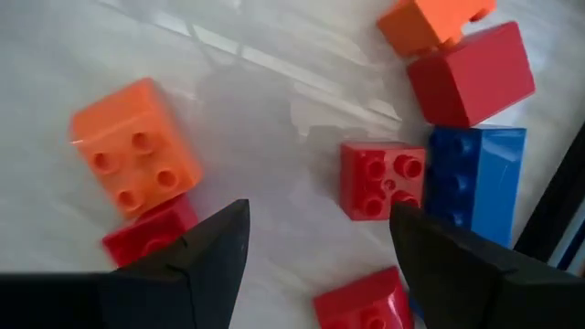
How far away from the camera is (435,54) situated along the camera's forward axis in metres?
0.115

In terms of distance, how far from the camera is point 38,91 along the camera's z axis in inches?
4.76

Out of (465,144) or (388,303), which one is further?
(388,303)

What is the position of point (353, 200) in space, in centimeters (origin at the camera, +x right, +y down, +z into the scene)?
(2.6, 1.6, 12.5)

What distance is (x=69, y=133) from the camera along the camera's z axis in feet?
0.411

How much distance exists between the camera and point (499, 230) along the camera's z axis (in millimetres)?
122

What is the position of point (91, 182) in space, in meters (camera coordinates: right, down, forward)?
(-0.089, 0.008, 0.131)

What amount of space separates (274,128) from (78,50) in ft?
0.283

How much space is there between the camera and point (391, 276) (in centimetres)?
15.1

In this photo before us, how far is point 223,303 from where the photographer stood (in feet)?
0.251

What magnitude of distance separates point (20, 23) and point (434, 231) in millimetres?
166

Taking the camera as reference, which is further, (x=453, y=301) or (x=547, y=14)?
(x=547, y=14)

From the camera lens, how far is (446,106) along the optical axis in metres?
0.122

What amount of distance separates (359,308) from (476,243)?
8.6 cm

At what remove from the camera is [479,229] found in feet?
0.398

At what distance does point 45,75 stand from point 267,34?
3.65 inches

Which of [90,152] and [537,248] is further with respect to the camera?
[537,248]
